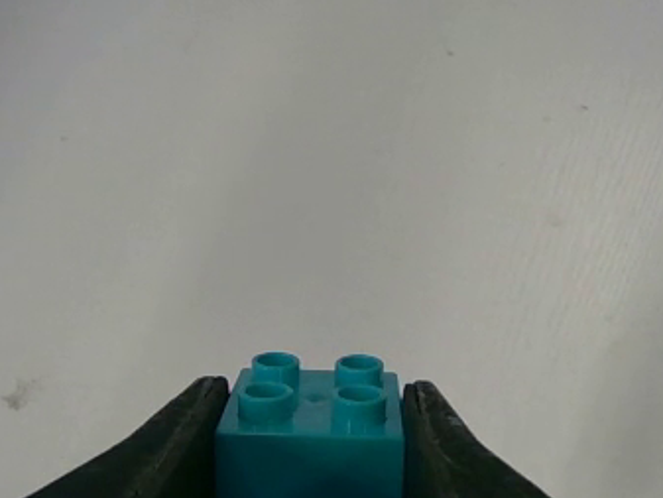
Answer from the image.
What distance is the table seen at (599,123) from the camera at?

0.334 m

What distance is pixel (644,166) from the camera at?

0.323 m

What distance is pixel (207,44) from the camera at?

0.412 m

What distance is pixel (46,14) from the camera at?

0.454 m

